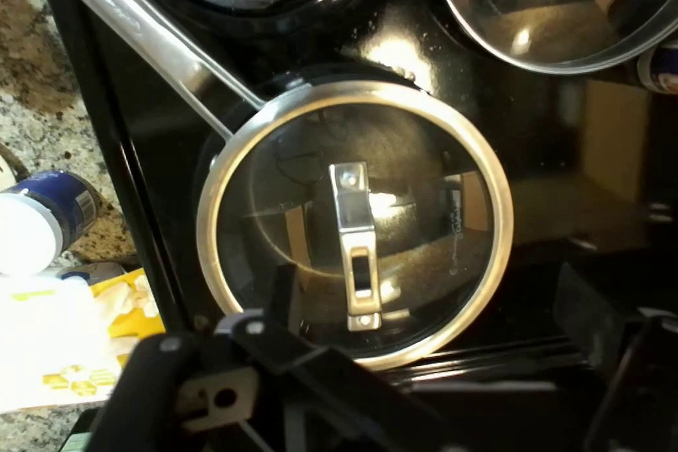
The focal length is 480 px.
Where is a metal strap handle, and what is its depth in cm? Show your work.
Location: (139, 23)
Opposite edges: (156, 70), (188, 37)
Apparent span = sqrt((188 - 156)^2 + (70 - 37)^2) = 46 px
Real span ≈ 2.3 cm
Depth = focal length * real span / apparent span = 480 * 2.3 / 46 = 24.0 cm
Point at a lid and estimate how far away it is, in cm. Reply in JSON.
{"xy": [12, 227], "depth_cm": 36.1}
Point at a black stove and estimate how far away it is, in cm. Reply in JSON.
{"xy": [630, 162], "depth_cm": 40.9}
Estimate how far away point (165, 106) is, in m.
0.359
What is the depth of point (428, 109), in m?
0.245
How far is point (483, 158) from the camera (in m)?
0.257
